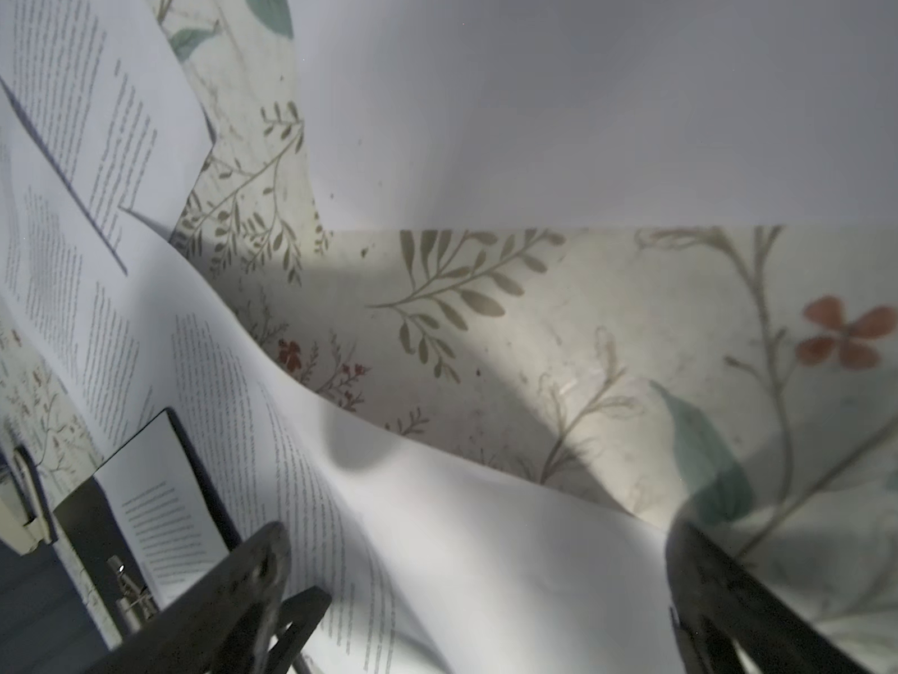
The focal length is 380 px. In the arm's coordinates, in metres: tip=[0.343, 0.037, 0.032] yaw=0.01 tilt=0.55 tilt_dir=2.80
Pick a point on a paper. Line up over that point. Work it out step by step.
Paper: pixel (81, 57)
Going straight down, the gripper lands at: (516, 485)
Offset right in the image ≈ -0.214 m
Offset up in the image ≈ 0.137 m
Image right, in the arm's axes = (cos(yaw), sin(yaw)) = (cos(0.01), sin(0.01)) = (1.000, 0.010)
Image up, in the arm's axes = (-sin(yaw), cos(yaw)) = (-0.010, 1.000)
Move = offset right * image right + offset up * image up = -0.214 * (1.000, 0.010) + 0.137 * (-0.010, 1.000) = (-0.215, 0.135) m
Goal = tip + move = (0.343, 0.037) + (-0.215, 0.135) = (0.128, 0.172) m
Length of the move = sqrt((-0.215)^2 + 0.135^2) = 0.254 m
Lined up before moving (within 0.02 m)? 0.254 >= 0.02, so no
